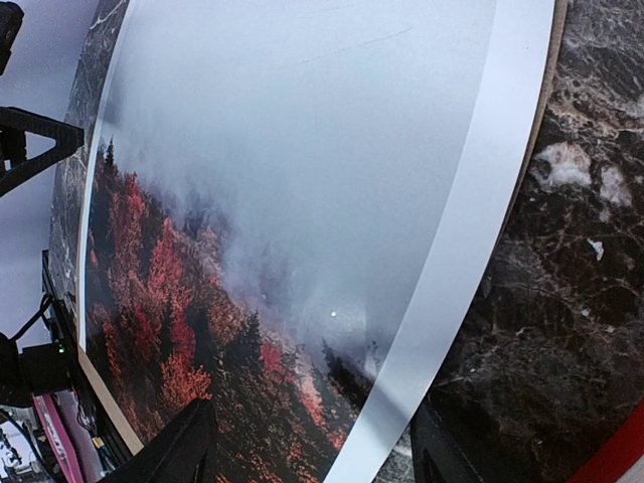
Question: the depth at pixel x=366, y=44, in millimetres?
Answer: The distance from the camera to pixel x=366, y=44 is 97 mm.

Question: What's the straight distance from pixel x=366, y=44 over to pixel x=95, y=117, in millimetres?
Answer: Taking depth into account, pixel x=366, y=44 and pixel x=95, y=117 are 280 mm apart.

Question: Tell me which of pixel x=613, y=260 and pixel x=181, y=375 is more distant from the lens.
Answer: Measured from the camera, the farther of pixel x=613, y=260 and pixel x=181, y=375 is pixel x=181, y=375.

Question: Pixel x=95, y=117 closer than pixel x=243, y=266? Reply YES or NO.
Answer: NO

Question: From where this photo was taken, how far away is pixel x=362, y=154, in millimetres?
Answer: Pixel x=362, y=154 has a depth from the camera of 101 mm.

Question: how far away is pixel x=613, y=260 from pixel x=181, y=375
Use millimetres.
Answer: Pixel x=181, y=375 and pixel x=613, y=260 sit about 193 mm from each other.

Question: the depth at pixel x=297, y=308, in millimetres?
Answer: The range from the camera to pixel x=297, y=308 is 118 mm.

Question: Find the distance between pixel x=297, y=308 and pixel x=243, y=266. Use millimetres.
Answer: A straight line from pixel x=297, y=308 to pixel x=243, y=266 would be 31 mm long.

